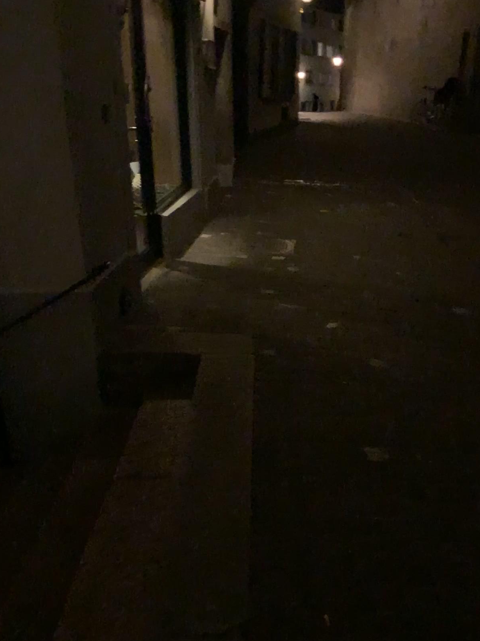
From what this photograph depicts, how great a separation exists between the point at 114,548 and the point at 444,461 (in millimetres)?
1312

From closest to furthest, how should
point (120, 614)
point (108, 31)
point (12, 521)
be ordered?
point (120, 614), point (12, 521), point (108, 31)

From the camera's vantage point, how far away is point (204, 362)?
3.42 metres

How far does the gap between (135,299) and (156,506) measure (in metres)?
2.07

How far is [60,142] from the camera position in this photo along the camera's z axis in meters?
3.15

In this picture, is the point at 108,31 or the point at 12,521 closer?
the point at 12,521

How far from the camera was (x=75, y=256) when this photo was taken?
3.37 metres

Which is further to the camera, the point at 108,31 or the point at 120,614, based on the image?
the point at 108,31

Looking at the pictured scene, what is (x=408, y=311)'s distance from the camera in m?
4.17

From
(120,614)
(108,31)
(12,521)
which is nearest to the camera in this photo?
(120,614)

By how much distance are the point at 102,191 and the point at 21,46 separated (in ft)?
2.87

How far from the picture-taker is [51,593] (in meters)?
2.28

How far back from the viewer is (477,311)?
4193mm

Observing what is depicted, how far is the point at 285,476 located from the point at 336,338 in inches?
57.5

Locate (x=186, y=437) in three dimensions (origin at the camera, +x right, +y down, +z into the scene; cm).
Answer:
(-24, 53, 287)

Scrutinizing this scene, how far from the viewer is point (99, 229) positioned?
11.9 feet

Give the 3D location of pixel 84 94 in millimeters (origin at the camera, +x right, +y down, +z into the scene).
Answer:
(-805, -1166, 3312)

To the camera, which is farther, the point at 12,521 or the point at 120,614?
the point at 12,521

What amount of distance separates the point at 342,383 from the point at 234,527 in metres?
1.22

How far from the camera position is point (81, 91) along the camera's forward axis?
3.28 metres

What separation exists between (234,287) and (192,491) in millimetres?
2513

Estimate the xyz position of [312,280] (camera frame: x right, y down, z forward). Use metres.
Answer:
(0.55, -0.30, 4.83)

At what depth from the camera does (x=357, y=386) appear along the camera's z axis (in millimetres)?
3117
